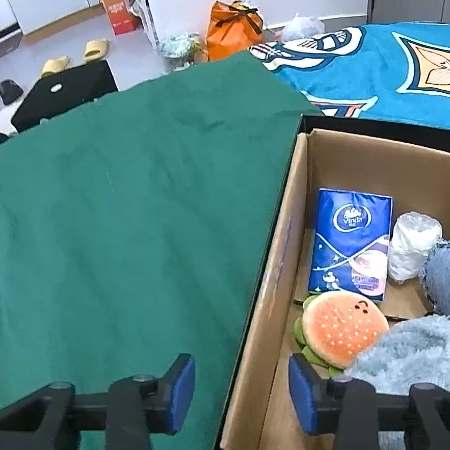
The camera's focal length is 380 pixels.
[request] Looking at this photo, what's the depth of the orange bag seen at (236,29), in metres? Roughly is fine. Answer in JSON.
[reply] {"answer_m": 1.02}
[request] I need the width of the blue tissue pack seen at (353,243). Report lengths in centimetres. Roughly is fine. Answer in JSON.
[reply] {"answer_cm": 5}
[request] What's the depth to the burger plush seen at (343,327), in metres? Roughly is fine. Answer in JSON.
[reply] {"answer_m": 0.21}
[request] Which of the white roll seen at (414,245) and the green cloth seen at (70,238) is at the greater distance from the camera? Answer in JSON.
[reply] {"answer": "green cloth"}
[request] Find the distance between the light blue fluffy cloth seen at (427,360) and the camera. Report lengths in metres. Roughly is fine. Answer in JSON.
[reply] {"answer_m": 0.14}
